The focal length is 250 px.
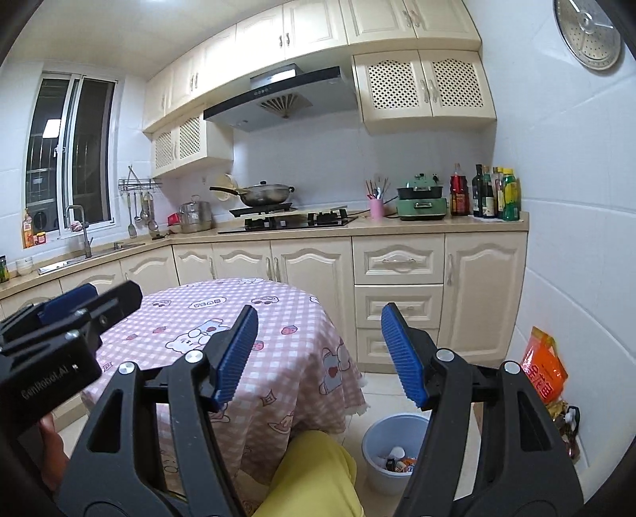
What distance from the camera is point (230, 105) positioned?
1203 millimetres

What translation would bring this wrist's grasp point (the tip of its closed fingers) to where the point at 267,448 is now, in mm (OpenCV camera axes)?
(-87, 297, 164)

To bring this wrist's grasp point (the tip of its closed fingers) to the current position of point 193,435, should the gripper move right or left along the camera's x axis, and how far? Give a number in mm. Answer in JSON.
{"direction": "left", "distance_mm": 33}

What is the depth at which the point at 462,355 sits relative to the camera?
980 millimetres

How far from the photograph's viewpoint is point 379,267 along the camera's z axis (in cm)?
103.5

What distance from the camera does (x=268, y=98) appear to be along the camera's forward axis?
46.80 inches

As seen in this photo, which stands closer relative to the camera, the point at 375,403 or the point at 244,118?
the point at 375,403

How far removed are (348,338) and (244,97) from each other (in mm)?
1421

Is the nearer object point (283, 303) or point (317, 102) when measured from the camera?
point (283, 303)

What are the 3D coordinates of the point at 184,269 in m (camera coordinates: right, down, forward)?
(-0.890, 0.164, 1.444)

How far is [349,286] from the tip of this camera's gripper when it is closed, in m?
0.99

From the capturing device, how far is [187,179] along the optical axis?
2.02 m

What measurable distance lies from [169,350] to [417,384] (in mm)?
406

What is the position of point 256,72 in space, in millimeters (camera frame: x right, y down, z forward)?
(-386, -1058, 1202)

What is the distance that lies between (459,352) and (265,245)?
111.8 centimetres

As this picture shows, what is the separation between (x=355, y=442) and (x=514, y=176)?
1358 millimetres

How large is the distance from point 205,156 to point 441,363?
183.0 centimetres

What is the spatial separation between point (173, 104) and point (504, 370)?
7.075ft

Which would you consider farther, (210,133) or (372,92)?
(210,133)

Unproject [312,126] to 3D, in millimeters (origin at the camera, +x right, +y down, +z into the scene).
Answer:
(-48, -823, 1567)

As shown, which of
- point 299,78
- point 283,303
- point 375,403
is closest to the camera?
point 283,303

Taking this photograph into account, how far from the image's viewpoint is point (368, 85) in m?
1.10

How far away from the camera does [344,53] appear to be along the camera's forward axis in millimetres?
1063

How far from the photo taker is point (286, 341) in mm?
363

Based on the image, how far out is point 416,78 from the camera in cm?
101.3

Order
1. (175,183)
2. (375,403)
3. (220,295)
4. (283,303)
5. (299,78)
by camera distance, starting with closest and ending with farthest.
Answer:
(283,303)
(220,295)
(375,403)
(299,78)
(175,183)

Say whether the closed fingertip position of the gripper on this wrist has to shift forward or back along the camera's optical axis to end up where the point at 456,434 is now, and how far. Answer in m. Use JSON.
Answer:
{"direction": "back", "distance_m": 0.088}
